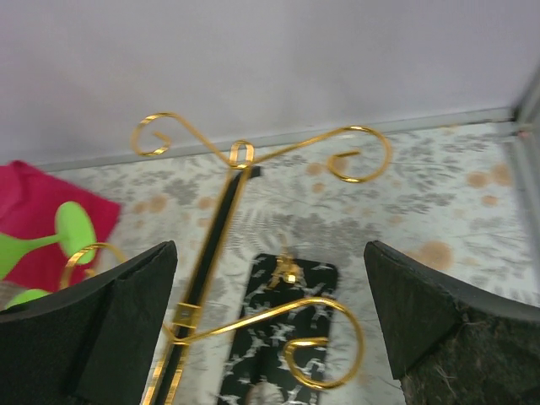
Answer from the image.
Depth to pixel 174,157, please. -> From the lens, pixel 174,157 is about 0.705 m away.
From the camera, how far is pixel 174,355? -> From the look of it, pixel 174,355 is 0.233 m from the camera.
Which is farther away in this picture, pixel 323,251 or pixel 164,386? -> Between pixel 323,251 and pixel 164,386, the one lying at greater depth is pixel 323,251.
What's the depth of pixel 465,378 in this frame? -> Pixel 465,378 appears at a camera distance of 0.073 m.
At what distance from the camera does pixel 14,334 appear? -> Relative to the camera, pixel 14,334 sits at a depth of 0.057 m.
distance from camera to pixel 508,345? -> In camera coordinates, pixel 508,345 has a depth of 0.060 m.
